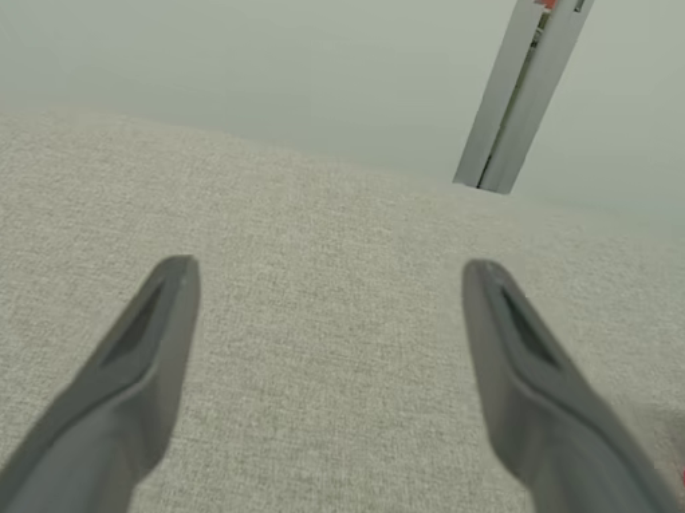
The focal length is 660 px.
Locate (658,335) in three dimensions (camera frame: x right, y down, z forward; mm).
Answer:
(171, 43, 359)

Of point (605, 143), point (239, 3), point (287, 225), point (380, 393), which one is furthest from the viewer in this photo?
point (605, 143)

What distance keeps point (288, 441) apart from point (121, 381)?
0.577 feet

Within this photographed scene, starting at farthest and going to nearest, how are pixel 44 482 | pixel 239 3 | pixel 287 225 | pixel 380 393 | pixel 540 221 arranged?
pixel 239 3, pixel 540 221, pixel 287 225, pixel 380 393, pixel 44 482

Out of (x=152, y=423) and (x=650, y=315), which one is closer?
(x=152, y=423)

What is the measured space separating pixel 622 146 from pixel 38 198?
2.233 feet

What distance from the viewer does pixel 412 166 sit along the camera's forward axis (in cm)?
80.7

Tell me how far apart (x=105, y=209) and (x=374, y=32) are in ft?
1.546

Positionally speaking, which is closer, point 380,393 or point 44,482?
point 44,482

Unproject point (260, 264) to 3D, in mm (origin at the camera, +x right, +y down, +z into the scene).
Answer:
(-41, 4, 330)

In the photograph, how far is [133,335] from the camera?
8.6 centimetres

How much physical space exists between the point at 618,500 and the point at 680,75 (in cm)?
79.9

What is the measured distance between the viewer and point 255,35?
727 millimetres

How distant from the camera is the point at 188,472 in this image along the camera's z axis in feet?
0.740

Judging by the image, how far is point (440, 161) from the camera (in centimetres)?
80.5

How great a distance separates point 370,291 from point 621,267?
0.186m

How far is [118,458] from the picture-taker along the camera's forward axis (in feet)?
0.243

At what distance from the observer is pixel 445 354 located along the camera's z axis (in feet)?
0.999

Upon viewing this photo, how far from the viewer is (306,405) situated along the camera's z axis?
26.0 cm

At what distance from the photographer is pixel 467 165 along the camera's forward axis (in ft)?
2.657

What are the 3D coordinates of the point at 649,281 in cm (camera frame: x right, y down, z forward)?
(19.1, 1.6, 41.4)

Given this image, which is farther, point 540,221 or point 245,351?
point 540,221

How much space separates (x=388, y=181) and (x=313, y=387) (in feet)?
0.717
